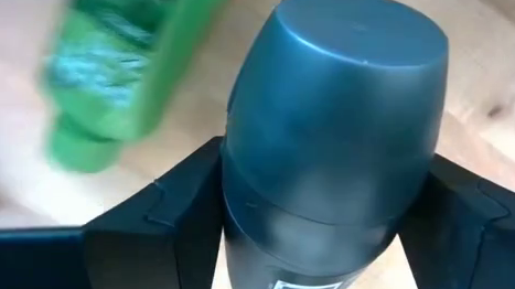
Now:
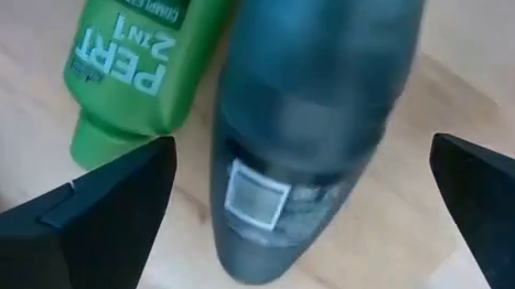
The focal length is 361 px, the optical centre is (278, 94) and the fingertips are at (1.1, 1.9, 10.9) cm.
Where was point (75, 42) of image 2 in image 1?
[52, 48]
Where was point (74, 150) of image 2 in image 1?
[53, 145]
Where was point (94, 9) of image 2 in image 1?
[72, 23]
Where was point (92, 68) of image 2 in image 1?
[69, 77]
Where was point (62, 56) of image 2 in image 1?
[35, 51]
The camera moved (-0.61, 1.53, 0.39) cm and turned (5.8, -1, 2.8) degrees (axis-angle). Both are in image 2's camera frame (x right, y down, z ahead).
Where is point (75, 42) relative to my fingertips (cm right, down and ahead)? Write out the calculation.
Match in image 1: (52, 48)
Lens distortion: small
Without the rotation = (52, 48) rotated by (-5.8, 1, -2.8) degrees = (61, 96)
Disparity in y = 96 - 42 = 54 px
Pixels from centre = 96 - 94 = 2 px
Depth = (focal length * move down - pixels from centre * move ahead) / disparity = (361 * 1.53 - 2 * 0.39) / 54 = (552.33 - 0.78) / 54 = 551.55 / 54 = 10.2 cm
Right of the camera = (x - centre x) * depth / focal length = (75 - 278) * 10.2 / 361 = -5.7 cm
Down from the camera = (y - centre y) * depth / focal length = (42 - 94) * 10.2 / 361 = -1.5 cm
From the fingertips = (right, down, depth) - fingertips = (-5.7, -1.5, 10.2) - (1.1, 1.9, 10.9) = (-6.8, -3.4, -0.7) cm
Between the fingers? no
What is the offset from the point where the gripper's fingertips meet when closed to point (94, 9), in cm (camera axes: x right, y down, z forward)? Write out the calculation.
Match in image 1: (72, 23)
Lens distortion: small
Without the rotation = (72, 23) rotated by (-5.8, 1, -2.8) degrees = (81, 71)
Disparity in y = 71 - 9 = 62 px
Pixels from centre = 71 - 94 = -23 px
Depth = (focal length * move down - pixels from centre * move ahead) / disparity = (361 * 1.53 - (-23) * 0.39) / 62 = (552.33 - (-8.97)) / 62 = 561.3 / 62 = 9.1 cm
Right of the camera = (x - centre x) * depth / focal length = (94 - 278) * 9.1 / 361 = -4.6 cm
Down from the camera = (y - centre y) * depth / focal length = (9 - 94) * 9.1 / 361 = -2.1 cm
From the fingertips = (right, down, depth) - fingertips = (-4.6, -2.1, 9.1) - (1.1, 1.9, 10.9) = (-5.7, -4.0, -1.8) cm
Between the fingers? no
